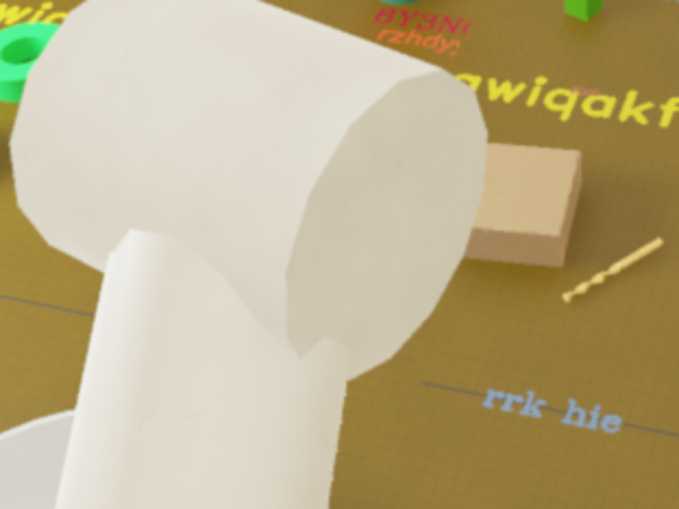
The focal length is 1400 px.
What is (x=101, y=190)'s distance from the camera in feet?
1.263

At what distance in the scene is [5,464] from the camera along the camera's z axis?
750 mm

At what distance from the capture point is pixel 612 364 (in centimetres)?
77.3

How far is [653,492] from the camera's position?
0.712 meters

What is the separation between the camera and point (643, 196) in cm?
86.0
